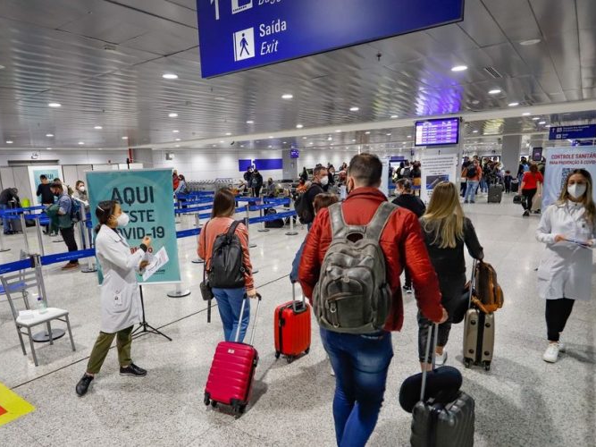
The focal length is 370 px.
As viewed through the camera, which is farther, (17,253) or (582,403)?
(17,253)

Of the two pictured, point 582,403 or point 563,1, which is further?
point 563,1

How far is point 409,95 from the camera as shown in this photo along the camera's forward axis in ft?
29.9

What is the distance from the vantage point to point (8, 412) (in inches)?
114

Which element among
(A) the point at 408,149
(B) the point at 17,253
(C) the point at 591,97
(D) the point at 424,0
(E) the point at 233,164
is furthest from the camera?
(A) the point at 408,149

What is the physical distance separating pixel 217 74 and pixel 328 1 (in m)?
1.01

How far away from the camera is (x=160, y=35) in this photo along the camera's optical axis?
4.15 metres

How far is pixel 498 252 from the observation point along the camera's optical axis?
7.87 m

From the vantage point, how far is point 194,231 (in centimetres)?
603

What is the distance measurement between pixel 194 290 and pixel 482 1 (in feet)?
17.3

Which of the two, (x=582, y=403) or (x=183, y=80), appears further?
(x=183, y=80)

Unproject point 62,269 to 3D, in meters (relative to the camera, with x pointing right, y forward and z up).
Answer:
(-4.96, 7.38, -0.97)

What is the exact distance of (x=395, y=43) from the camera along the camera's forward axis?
507 centimetres

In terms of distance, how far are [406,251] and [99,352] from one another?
2.81m

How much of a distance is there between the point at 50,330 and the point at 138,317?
1461 millimetres

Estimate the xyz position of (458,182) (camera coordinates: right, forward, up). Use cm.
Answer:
(447, 1095, 115)

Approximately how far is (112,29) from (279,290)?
4108mm

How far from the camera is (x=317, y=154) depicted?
4028 centimetres

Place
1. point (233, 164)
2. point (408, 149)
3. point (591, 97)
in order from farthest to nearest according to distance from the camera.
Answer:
point (408, 149) → point (233, 164) → point (591, 97)

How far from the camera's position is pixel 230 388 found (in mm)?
2826

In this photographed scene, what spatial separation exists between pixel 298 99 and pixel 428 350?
26.0 ft

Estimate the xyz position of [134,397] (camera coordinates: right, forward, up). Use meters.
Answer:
(-1.42, 3.09, -1.50)

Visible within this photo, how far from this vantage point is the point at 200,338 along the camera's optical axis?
420 centimetres
